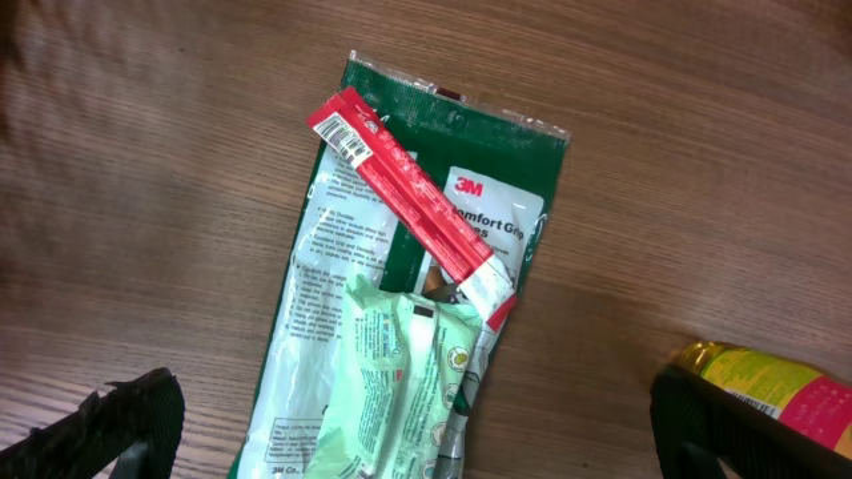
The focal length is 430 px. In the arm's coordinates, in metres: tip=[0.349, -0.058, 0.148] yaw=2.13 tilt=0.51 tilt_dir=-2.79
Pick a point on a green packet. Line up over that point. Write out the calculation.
Green packet: pixel (409, 334)
Where the gripper would land: (397, 317)
Offset right in the picture ≈ 0.006 m
Offset up in the picture ≈ -0.010 m
Picture right, in the arm's axes = (cos(yaw), sin(yaw)) = (cos(2.13), sin(2.13)) = (-0.531, 0.848)
Picture up, in the arm's axes = (-sin(yaw), cos(yaw)) = (-0.848, -0.531)
Move = offset right * picture right + offset up * picture up = 0.006 * (-0.531, 0.848) + (-0.010) * (-0.848, -0.531) = (0.005, 0.010) m
Target = tip + move = (0.349, -0.058) + (0.005, 0.010) = (0.354, -0.048) m
Length of the move = sqrt(0.005^2 + 0.010^2) = 0.011 m
Lined up to begin with (within 0.02 m)? 0.011 < 0.02, so yes
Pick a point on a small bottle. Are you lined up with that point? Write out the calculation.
Small bottle: pixel (791, 391)
Where the gripper would land: (397, 317)
Offset right in the picture ≈ 0.195 m
Offset up in the picture ≈ -0.035 m
Picture right, in the arm's axes = (cos(yaw), sin(yaw)) = (cos(2.13), sin(2.13)) = (-0.531, 0.848)
Picture up, in the arm's axes = (-sin(yaw), cos(yaw)) = (-0.848, -0.531)
Move = offset right * picture right + offset up * picture up = 0.195 * (-0.531, 0.848) + (-0.035) * (-0.848, -0.531) = (-0.074, 0.184) m
Target = tip + move = (0.349, -0.058) + (-0.074, 0.184) = (0.275, 0.126) m
Length of the move = sqrt((-0.074)^2 + 0.184^2) = 0.198 m
Lined up (within 0.02 m)? 0.198 >= 0.02, so no
